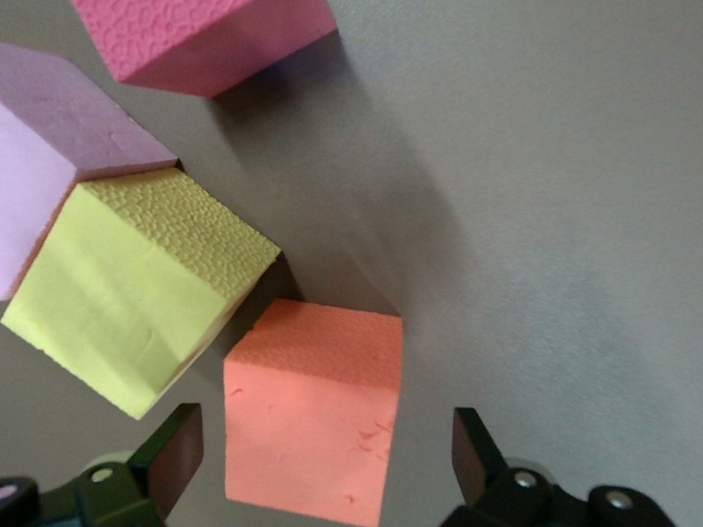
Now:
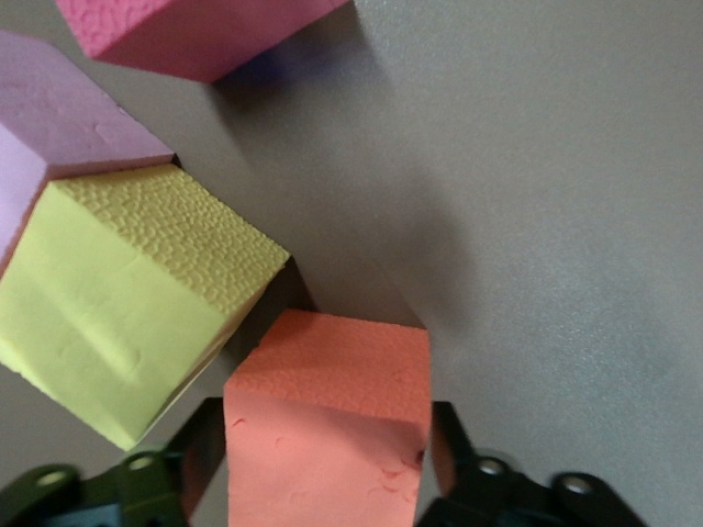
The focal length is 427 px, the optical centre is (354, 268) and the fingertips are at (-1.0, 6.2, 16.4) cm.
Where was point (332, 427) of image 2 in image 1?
[317, 396]
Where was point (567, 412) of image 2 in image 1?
[523, 390]
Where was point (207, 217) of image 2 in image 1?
[207, 216]
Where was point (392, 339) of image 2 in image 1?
[370, 325]
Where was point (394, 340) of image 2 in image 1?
[372, 326]
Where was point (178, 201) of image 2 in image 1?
[183, 201]
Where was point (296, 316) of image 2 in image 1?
[285, 305]
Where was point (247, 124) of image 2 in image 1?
[244, 134]
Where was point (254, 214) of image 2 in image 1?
[248, 214]
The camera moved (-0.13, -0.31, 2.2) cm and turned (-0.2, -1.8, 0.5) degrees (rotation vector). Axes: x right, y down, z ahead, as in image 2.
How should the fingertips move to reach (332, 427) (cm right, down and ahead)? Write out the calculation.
Same point in image 1: (317, 396)
Lens distortion: small
With the camera's turn undone = (317, 396) rotated by (0.2, 1.8, -0.5) degrees = (332, 394)
Parallax in y = 394 − 427 = -33 px
Pixels from centre = 394 − 268 = 126 px
Depth = (focal length × move down − pixels from centre × move ahead) ÷ parallax = (427 × (-0.31) − 126 × 2.2) ÷ (-33) = (-132.37 − 277.2) ÷ (-33) = -409.57 ÷ (-33) = 12.4 cm
Right of the camera = (x − centre x) × depth ÷ focal length = (332 − 354) × 12.4 ÷ 427 = -0.6 cm
Down from the camera = (y − centre y) × depth ÷ focal length = (427 − 268) × 12.4 ÷ 427 = 4.6 cm
From the fingertips = (right, down, depth) − fingertips = (-0.6, 4.6, 12.4) − (-1.0, 6.2, 16.4) = (0.4, -1.6, -4.0) cm
Would the fingertips close on that exact spot? no
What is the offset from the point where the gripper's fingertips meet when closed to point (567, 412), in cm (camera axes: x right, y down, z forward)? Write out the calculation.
Same point in image 1: (523, 390)
Lens distortion: small
With the camera's turn undone = (523, 390) rotated by (0.2, 1.8, -0.5) degrees = (540, 388)
Parallax in x = 540 − 567 = -27 px
Pixels from centre = 540 − 354 = 186 px
Depth = (focal length × move right − pixels from centre × move ahead) ÷ parallax = (427 × (-0.13) − 186 × 2.2) ÷ (-27) = (-55.51 − 409.2) ÷ (-27) = -464.71 ÷ (-27) = 17.2 cm
Right of the camera = (x − centre x) × depth ÷ focal length = (567 − 354) × 17.2 ÷ 427 = 8.6 cm
Down from the camera = (y − centre y) × depth ÷ focal length = (412 − 268) × 17.2 ÷ 427 = 5.8 cm
From the fingertips = (right, down, depth) − fingertips = (8.6, 5.8, 17.2) − (-1.0, 6.2, 16.4) = (9.6, -0.4, 0.8) cm
Would the fingertips close on that exact spot? no
